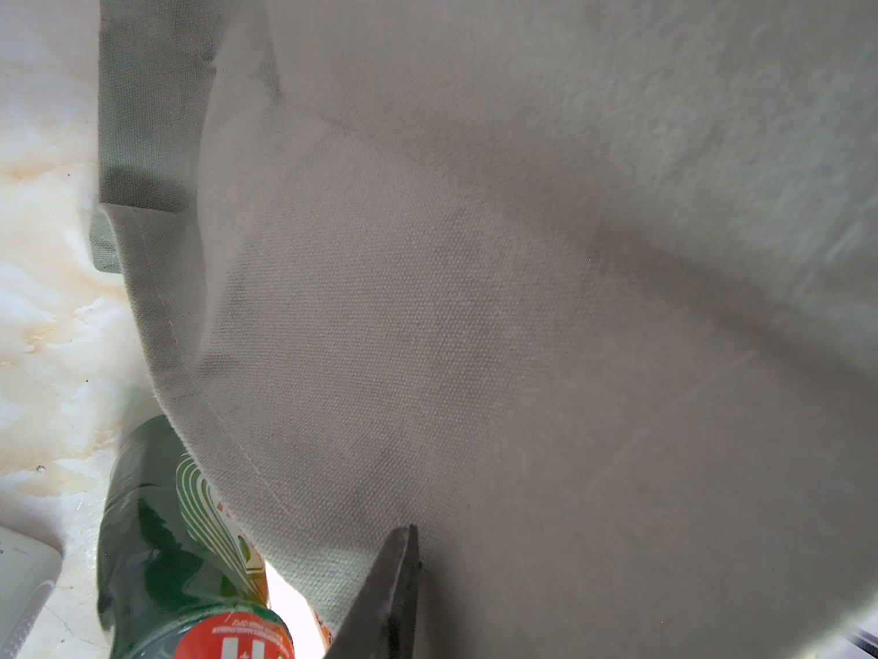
What is the current distance between the fingertips and the bottle located at x=192, y=626?
A) 13.3 cm
B) 8.2 cm
-> B
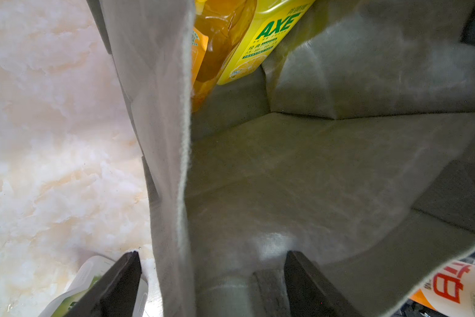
What is the current distance between the fingertips and the white bottle located at x=92, y=270?
A) 21.8 cm
B) 6.4 cm
C) 11.8 cm
-> A
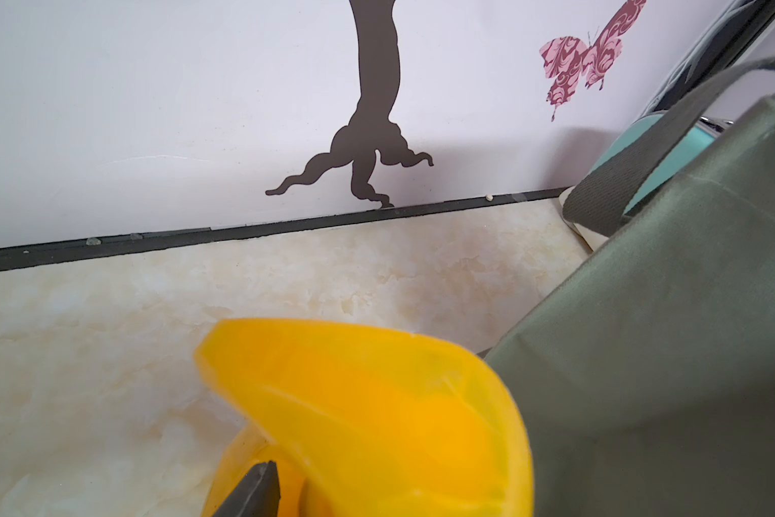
What is the current distance between the fingertips and the bag located at x=672, y=370?
A) 33.3 cm
B) 18.6 cm
C) 106.2 cm
D) 59.5 cm
-> B
